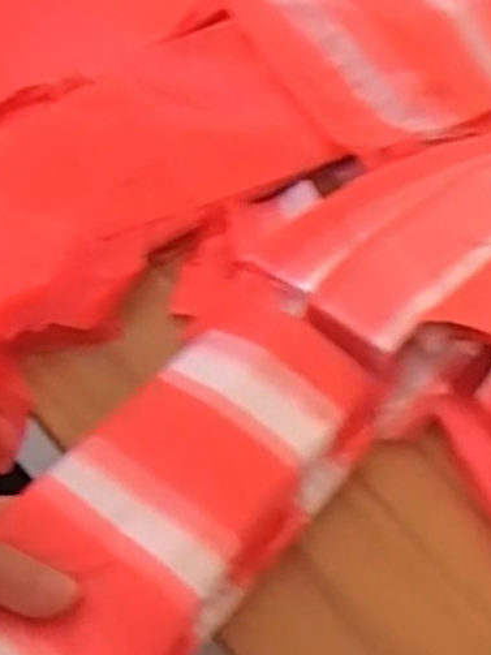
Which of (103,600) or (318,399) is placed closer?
(103,600)

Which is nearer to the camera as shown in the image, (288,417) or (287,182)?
(288,417)

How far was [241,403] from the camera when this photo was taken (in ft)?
1.507

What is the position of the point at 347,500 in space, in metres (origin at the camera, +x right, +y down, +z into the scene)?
(0.045, 0.077, 0.460)

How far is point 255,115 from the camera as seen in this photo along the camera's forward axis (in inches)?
22.33

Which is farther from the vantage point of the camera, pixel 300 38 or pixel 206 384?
pixel 300 38

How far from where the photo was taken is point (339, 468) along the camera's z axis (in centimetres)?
46.1

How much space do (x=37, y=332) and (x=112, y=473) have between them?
99 mm

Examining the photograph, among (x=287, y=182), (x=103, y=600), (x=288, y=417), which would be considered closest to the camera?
(x=103, y=600)

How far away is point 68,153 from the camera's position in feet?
1.753

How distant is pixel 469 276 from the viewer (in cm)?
47.9

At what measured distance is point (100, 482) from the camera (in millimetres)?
433

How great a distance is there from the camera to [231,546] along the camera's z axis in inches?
16.49

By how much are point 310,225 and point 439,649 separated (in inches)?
8.17

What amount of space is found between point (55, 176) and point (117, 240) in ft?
0.163

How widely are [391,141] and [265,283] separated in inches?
4.60

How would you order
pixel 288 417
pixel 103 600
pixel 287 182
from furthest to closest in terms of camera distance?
1. pixel 287 182
2. pixel 288 417
3. pixel 103 600

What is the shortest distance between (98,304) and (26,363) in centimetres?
4.8

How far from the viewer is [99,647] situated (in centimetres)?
39.6

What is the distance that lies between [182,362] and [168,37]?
235 millimetres

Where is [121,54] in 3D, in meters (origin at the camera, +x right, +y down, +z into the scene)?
(-0.074, -0.164, 0.577)

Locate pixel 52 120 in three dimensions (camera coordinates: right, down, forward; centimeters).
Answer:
(-11.0, -11.8, 54.8)

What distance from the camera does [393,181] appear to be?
520mm
